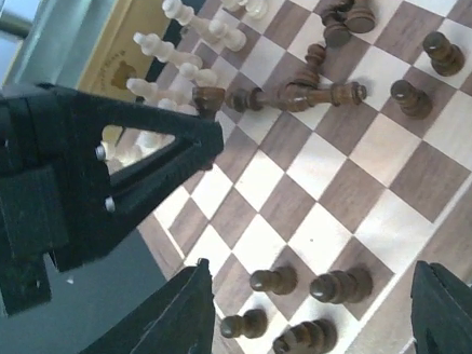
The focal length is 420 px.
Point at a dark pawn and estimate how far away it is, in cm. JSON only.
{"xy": [337, 287], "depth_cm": 18.4}
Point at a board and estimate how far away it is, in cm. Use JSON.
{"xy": [318, 190], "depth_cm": 24.2}
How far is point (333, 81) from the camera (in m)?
0.256
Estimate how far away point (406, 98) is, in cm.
20.0
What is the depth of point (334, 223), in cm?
23.1
